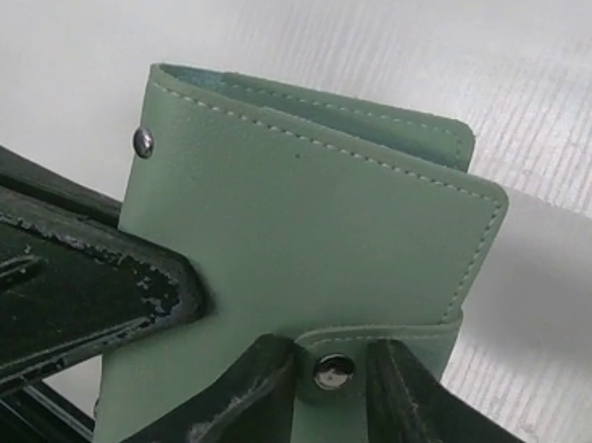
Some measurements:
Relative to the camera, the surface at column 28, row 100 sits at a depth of 43.5 centimetres.
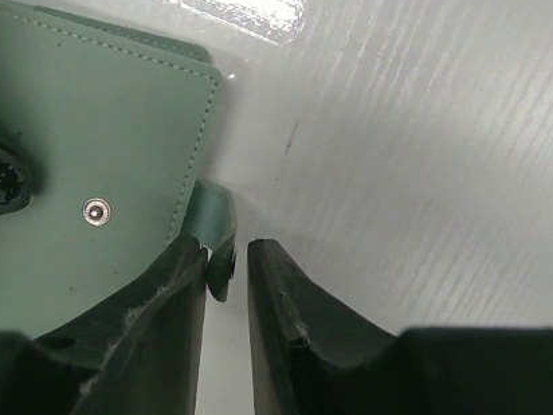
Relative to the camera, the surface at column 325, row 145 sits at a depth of 17.5 centimetres.
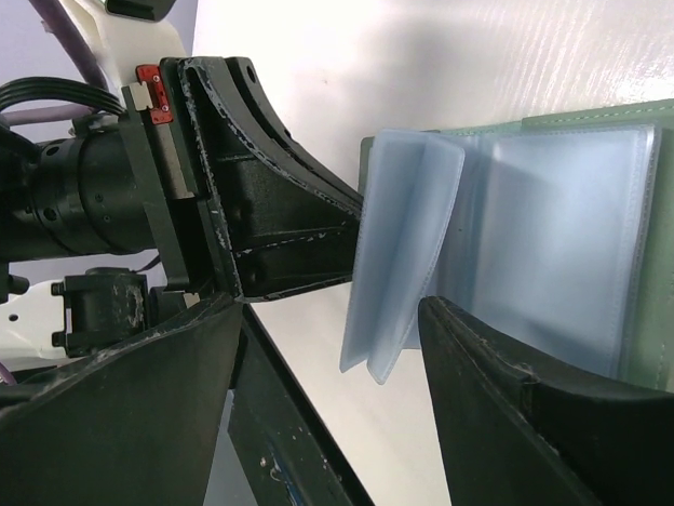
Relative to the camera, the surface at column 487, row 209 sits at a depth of 17.3 centimetres.
